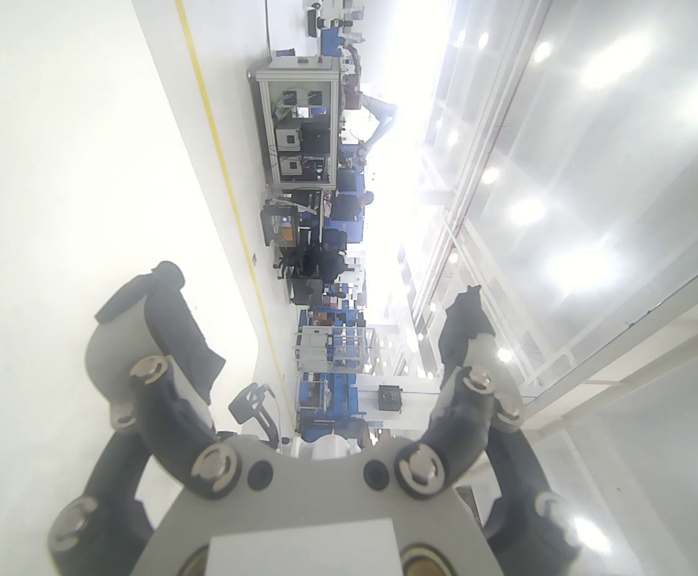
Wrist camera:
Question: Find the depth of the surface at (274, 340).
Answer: approximately 4.11 meters

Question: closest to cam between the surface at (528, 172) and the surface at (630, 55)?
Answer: the surface at (630, 55)

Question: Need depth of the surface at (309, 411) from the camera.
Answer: approximately 6.17 meters

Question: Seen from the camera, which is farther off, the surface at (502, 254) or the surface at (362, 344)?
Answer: the surface at (362, 344)

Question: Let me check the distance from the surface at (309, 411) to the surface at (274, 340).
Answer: approximately 2.88 meters

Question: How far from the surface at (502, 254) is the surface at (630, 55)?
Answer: approximately 3.09 meters

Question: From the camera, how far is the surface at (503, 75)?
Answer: approximately 5.07 meters

